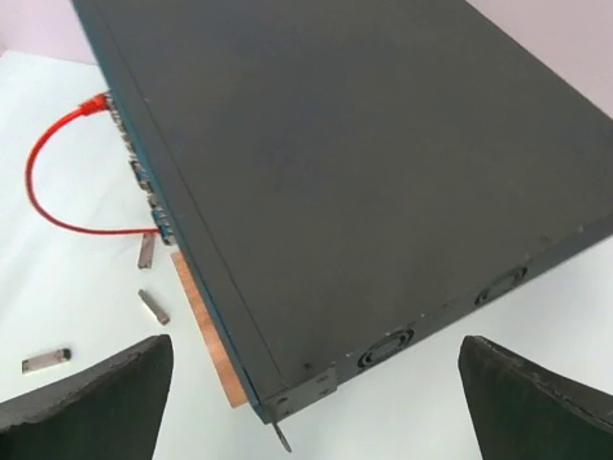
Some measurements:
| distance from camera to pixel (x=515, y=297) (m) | 0.604 |
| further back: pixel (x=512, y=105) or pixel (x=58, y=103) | pixel (x=58, y=103) |
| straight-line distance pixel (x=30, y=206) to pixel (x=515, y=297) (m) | 0.679 |
